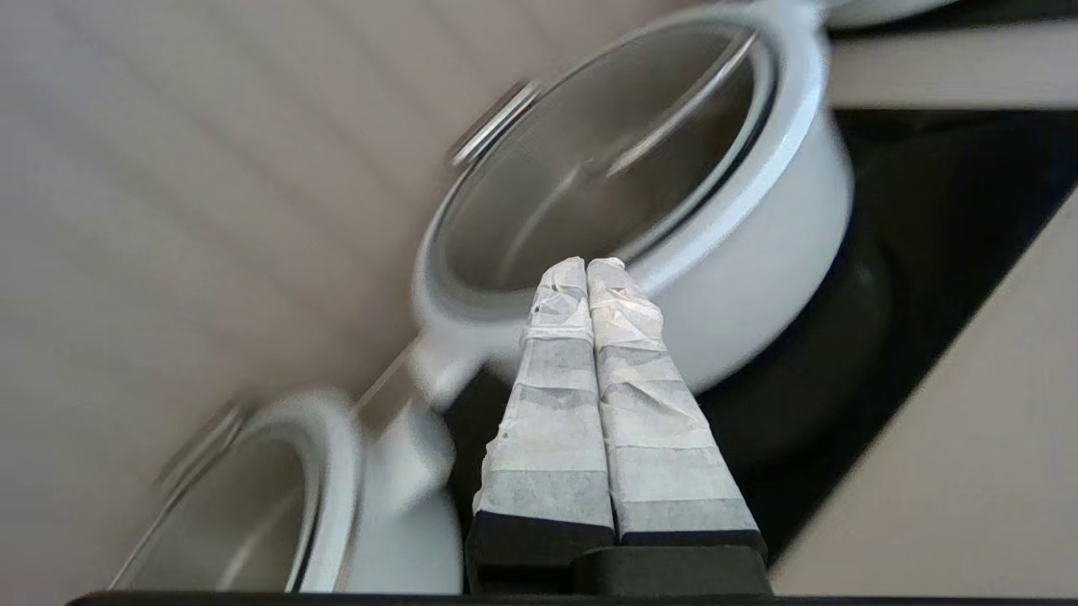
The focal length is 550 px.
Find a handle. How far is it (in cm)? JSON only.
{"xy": [477, 135], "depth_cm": 59.0}
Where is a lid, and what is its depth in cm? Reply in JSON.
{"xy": [541, 209], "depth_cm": 55.3}
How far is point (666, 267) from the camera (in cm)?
27.9
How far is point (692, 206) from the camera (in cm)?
29.5
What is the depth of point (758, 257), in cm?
30.8
